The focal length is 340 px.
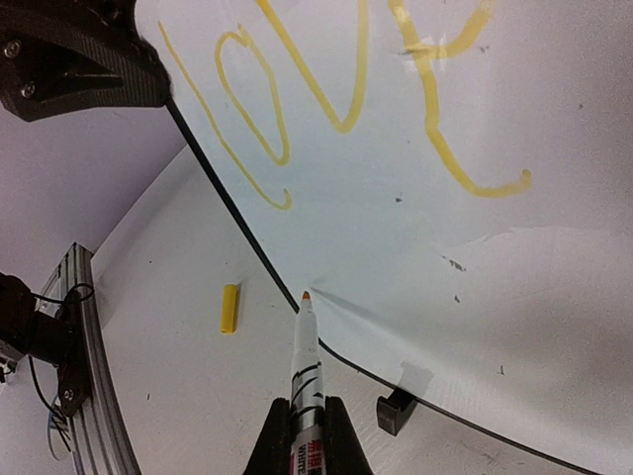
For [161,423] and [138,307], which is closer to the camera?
[161,423]

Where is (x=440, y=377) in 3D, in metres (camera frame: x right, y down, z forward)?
(0.054, 0.057, 0.126)

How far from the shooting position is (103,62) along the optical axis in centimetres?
8.2

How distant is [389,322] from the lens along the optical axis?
0.381 feet

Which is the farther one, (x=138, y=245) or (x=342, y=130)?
(x=138, y=245)

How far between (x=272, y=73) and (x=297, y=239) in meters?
0.063

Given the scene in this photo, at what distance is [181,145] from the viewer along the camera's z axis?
531 millimetres

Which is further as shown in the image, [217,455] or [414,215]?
[217,455]

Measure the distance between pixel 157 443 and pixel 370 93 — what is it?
0.083 meters

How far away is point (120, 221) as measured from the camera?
1.714 ft

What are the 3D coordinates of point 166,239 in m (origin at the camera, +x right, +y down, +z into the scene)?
(-0.177, 0.002, 0.399)

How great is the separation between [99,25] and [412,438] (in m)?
0.154

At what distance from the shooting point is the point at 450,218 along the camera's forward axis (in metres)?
0.062

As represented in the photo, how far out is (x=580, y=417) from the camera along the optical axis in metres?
0.078

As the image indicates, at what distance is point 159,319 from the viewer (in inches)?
13.14

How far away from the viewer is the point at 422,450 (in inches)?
3.19

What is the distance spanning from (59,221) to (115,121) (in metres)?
0.195
